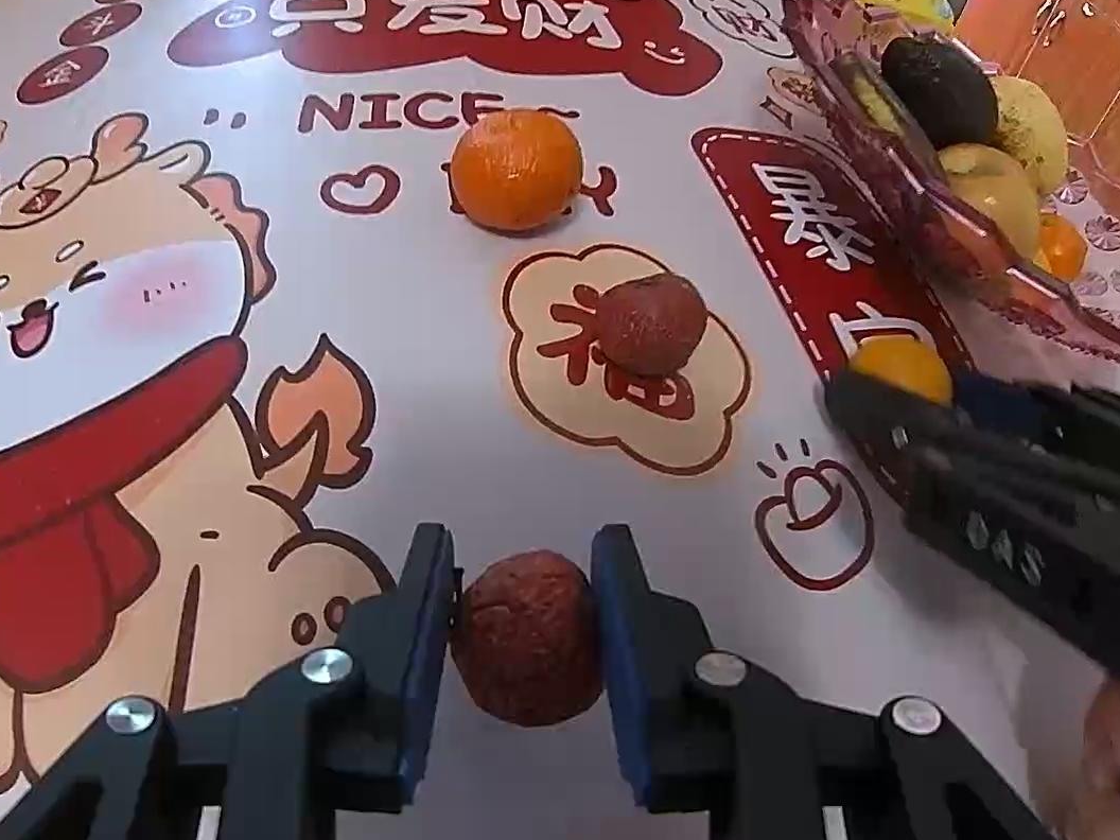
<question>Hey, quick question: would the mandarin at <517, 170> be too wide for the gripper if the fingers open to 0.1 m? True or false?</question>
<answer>false</answer>
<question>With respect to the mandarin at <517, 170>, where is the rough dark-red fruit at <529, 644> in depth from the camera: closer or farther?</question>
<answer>closer</answer>
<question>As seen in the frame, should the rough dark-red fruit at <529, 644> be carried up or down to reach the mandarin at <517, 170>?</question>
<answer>up</answer>
